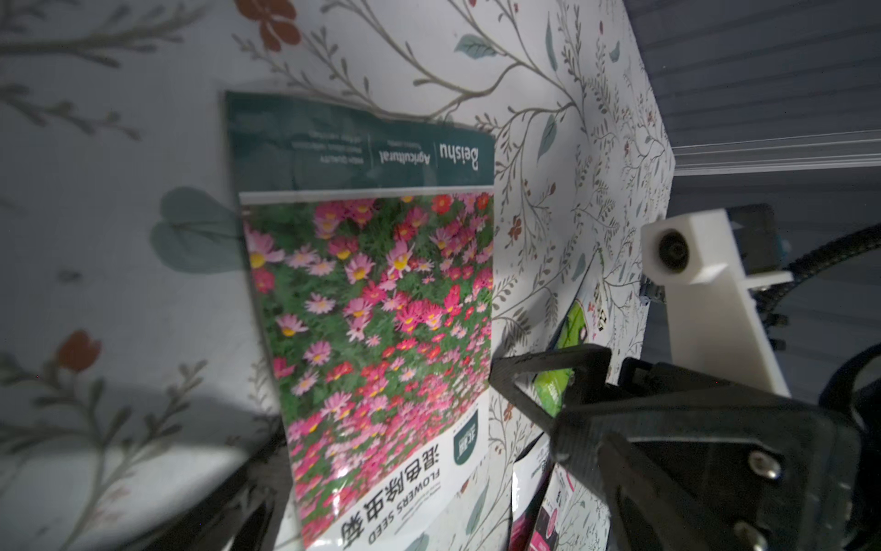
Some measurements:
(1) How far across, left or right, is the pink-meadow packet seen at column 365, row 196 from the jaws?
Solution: 25 millimeters left.
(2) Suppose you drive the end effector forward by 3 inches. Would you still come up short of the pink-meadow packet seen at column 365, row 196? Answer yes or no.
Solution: No.
